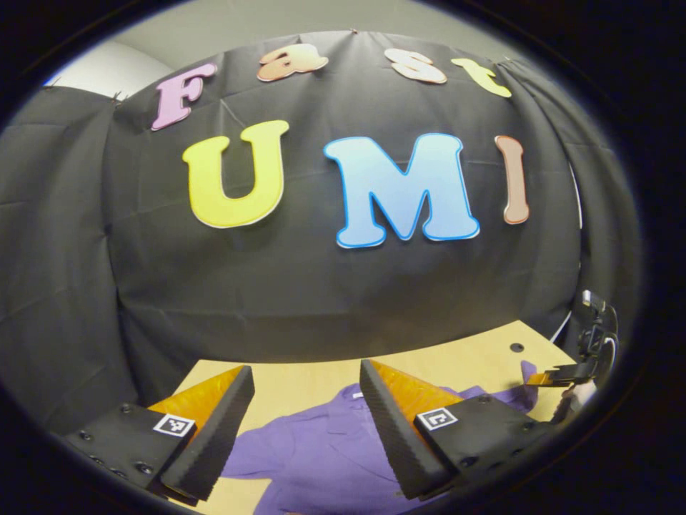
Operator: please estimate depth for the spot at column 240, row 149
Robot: The depth is 59.6 centimetres.
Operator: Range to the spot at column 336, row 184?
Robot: Roughly 60.8 centimetres from the viewpoint.
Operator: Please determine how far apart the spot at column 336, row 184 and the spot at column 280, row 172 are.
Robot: I get 16.6 centimetres.
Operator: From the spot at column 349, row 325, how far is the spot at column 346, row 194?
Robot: About 42.3 centimetres apart.
